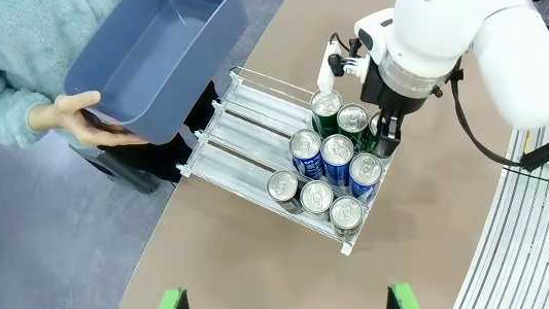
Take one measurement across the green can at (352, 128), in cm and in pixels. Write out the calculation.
Real size ≈ 4.6 cm
Endpoints: (338, 128), (367, 128)
Size in pixels = 367 − 338 = 29 px
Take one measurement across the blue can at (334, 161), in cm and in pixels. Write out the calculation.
Real size ≈ 4.1 cm
Endpoints: (323, 161), (350, 161)
Size in pixels = 350 − 323 = 27 px
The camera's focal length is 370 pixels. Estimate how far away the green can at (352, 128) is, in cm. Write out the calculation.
Depth = focal length × real size ÷ size in pixels = 370 × 4.6 ÷ 29 = 58.7 cm
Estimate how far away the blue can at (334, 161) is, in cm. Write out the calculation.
Depth = focal length × real size ÷ size in pixels = 370 × 4.1 ÷ 27 = 56.2 cm
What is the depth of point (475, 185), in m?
0.661
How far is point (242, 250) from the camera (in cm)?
69.7
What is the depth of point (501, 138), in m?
0.676
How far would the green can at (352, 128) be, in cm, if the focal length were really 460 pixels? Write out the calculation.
Depth = focal length × real size ÷ size in pixels = 460 × 4.6 ÷ 29 = 73.0 cm
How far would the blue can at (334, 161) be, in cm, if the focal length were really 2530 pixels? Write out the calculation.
Depth = focal length × real size ÷ size in pixels = 2530 × 4.1 ÷ 27 = 384.2 cm
